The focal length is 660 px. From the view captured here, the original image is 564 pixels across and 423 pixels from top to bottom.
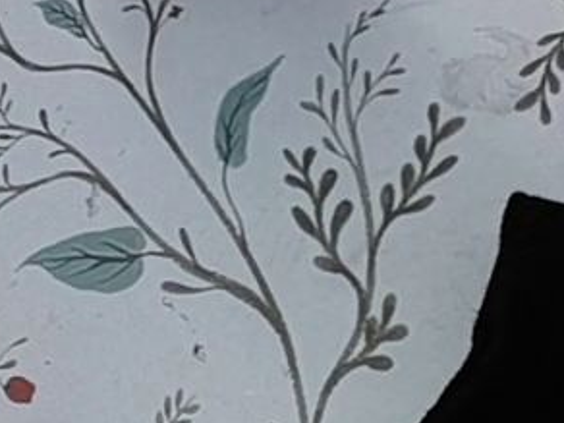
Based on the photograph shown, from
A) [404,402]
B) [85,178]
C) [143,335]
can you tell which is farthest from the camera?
[85,178]

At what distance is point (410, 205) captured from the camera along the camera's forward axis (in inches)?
4.82

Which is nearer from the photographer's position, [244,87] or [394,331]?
[394,331]

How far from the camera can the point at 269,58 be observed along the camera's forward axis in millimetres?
148

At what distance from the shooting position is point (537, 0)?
133mm

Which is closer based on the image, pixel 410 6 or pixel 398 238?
pixel 398 238

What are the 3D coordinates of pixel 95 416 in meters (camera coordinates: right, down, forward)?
(-0.038, 0.040, 0.124)

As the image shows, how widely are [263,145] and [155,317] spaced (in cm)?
4.2

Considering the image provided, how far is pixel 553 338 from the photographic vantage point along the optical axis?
9.5 centimetres

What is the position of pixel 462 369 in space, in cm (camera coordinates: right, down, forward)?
(2.8, 2.5, 10.0)

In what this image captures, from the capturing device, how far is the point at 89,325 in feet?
0.44

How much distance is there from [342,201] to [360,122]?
0.02 m

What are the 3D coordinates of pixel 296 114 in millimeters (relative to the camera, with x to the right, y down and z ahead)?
(3, -20, 139)

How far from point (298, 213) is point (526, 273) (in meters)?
0.05

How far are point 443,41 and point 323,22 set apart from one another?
2.9 cm

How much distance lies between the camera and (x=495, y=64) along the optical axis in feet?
0.42

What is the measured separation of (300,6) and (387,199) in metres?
0.06

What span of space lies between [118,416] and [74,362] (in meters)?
0.02

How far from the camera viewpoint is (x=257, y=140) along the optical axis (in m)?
0.14

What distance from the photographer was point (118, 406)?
124 mm

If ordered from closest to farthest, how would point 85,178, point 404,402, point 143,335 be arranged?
point 404,402 < point 143,335 < point 85,178

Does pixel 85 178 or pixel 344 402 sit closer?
pixel 344 402

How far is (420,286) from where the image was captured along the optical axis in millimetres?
115
